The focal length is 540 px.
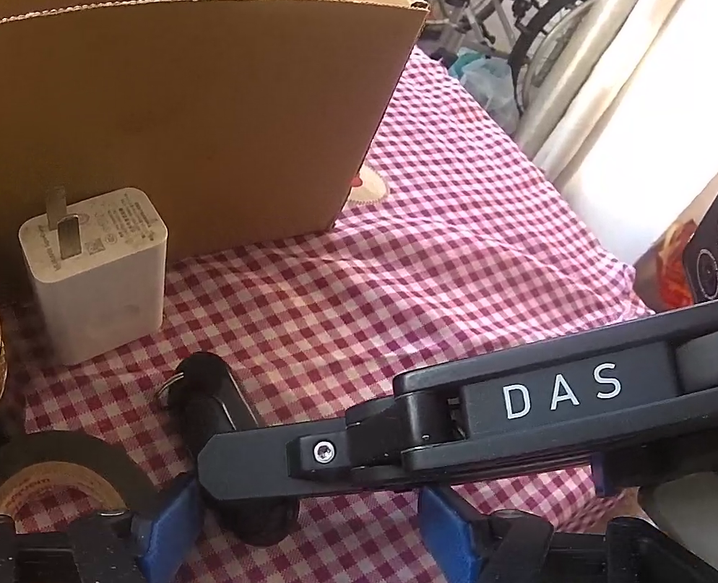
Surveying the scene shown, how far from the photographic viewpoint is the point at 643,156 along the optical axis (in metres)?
0.977

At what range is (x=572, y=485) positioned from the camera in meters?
0.201

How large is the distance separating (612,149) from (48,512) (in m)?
1.154

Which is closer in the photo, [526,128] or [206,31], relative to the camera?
[206,31]

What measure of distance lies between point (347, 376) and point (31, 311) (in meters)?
0.120

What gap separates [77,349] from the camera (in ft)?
0.527

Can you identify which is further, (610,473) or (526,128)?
(526,128)

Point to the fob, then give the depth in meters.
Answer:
(214, 394), 0.156 meters

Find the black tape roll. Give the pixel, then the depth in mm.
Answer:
(52, 477), 130 mm

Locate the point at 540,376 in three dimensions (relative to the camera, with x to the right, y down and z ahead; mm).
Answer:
(30, 13, 84)

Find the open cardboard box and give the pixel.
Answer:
(81, 94)

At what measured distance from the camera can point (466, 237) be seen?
0.262 metres

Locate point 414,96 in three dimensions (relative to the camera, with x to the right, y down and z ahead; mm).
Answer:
(39, -133, 352)

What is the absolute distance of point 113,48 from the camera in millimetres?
117

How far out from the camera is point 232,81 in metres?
0.147

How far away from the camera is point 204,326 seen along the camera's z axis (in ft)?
0.629

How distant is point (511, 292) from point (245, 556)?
17.5cm

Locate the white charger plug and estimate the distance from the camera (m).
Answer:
[95, 278], 0.142 m

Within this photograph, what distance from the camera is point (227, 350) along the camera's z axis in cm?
18.9

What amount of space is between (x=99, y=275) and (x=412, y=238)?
14.7cm
